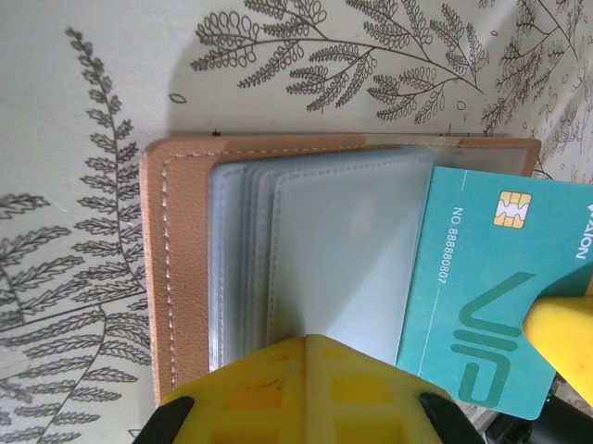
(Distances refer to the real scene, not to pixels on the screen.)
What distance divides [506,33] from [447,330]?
11.0 cm

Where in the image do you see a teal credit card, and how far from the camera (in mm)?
(481, 277), 119 mm

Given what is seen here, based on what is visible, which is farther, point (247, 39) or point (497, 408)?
point (497, 408)

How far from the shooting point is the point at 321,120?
0.297 feet

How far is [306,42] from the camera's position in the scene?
0.08 metres

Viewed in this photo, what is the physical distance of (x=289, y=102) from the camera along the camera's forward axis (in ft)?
0.27

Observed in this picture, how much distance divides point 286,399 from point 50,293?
0.152 ft

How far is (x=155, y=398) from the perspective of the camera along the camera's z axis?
0.261 feet

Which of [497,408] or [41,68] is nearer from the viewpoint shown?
[41,68]

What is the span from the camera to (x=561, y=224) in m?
0.11

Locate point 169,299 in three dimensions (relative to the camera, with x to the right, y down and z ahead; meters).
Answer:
(-0.026, 0.015, 0.073)

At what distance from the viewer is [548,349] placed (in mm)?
111

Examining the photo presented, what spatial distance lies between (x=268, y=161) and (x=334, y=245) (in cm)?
2.9

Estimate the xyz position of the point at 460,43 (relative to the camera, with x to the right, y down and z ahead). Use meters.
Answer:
(0.052, -0.058, 0.115)

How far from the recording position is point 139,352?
0.261 ft

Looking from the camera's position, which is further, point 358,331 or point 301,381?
point 358,331

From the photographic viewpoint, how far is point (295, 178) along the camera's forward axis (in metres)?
0.07

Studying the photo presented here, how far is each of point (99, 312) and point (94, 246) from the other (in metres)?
0.01
